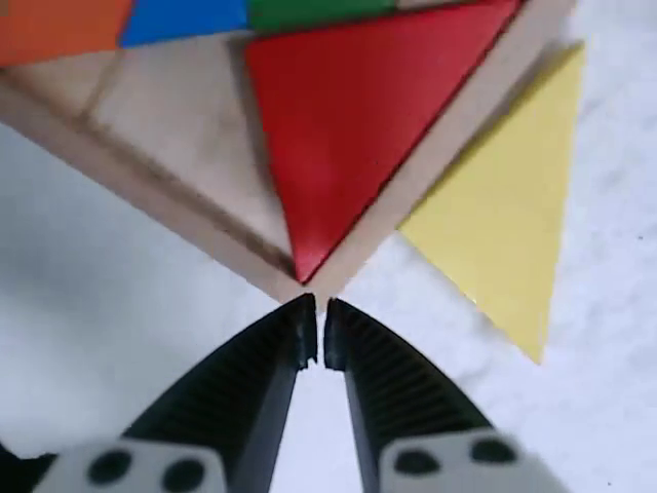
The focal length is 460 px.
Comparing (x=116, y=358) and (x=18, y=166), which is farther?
(x=116, y=358)

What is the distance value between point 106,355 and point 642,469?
0.214m

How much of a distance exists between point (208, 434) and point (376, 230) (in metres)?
0.076

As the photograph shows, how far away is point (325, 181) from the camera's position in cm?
13.2

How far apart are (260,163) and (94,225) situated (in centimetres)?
5.7

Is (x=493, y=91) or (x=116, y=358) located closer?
(x=493, y=91)

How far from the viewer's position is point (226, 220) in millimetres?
145

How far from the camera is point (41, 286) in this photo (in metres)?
0.155

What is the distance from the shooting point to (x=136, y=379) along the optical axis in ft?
0.555

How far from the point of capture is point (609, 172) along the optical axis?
0.141 metres

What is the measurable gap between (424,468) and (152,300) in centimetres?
11.6

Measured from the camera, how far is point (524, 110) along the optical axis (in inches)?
4.94

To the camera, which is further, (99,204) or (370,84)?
(99,204)

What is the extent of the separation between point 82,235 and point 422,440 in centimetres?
12.4

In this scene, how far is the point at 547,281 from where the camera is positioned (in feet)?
0.487

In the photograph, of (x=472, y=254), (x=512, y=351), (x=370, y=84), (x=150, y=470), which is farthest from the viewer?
(x=512, y=351)

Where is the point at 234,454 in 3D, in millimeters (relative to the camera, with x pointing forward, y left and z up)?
(78, 17, -35)

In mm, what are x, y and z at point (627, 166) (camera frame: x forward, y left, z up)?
(140, -87, 24)

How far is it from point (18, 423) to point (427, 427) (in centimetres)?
17.0

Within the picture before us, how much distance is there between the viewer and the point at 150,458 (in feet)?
0.239

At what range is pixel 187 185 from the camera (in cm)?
14.2

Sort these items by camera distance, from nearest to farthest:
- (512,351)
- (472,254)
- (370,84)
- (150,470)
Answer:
(150,470)
(370,84)
(472,254)
(512,351)

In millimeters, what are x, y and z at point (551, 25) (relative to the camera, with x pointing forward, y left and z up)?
(118, -54, 56)
